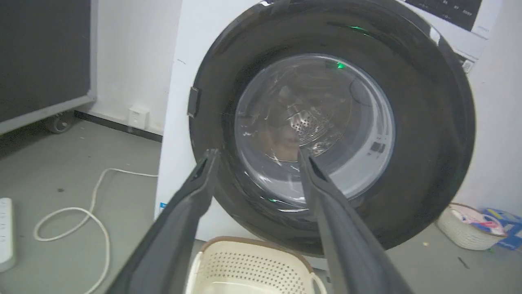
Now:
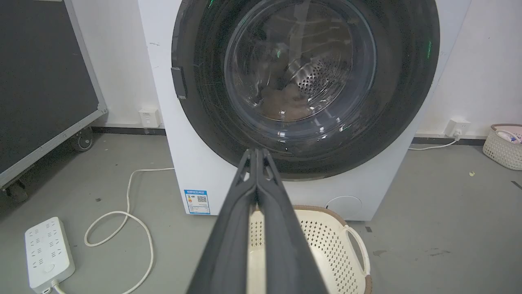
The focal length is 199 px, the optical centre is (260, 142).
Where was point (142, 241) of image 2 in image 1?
[99, 248]
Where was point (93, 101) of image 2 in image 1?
[84, 86]
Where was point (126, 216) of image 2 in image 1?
[87, 216]
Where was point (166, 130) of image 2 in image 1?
[164, 139]
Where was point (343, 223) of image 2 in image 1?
[310, 270]
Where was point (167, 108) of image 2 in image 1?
[172, 121]
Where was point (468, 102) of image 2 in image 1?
hidden
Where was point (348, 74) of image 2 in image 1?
[343, 134]
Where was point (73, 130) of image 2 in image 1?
[55, 109]
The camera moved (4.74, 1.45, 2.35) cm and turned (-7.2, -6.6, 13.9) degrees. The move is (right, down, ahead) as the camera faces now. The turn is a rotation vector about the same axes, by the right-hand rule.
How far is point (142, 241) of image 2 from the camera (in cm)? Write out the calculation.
Same point in image 1: (99, 248)
Lens distortion: too large to triangulate
Depth ~ 59.7 cm
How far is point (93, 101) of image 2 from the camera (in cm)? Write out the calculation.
Same point in image 1: (84, 86)
Lens distortion: too large to triangulate
Depth ~ 98.2 cm
